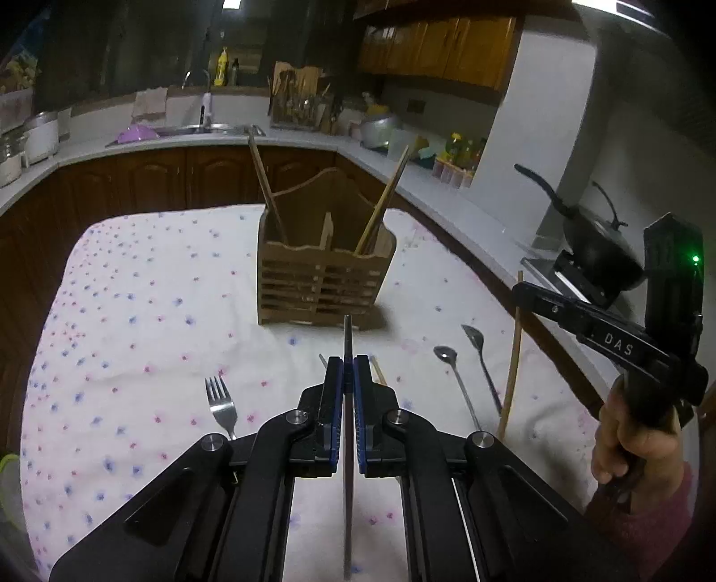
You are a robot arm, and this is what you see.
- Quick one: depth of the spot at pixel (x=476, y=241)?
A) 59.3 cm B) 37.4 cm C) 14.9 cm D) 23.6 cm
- A
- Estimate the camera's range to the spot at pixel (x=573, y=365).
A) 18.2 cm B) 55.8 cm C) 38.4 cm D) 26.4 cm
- C
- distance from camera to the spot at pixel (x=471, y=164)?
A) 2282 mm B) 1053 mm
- B
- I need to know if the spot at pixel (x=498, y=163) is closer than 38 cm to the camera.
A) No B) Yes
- A
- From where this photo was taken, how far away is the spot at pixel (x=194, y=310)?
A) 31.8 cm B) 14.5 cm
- A
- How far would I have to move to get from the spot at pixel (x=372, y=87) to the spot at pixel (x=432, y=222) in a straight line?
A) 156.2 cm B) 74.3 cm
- A
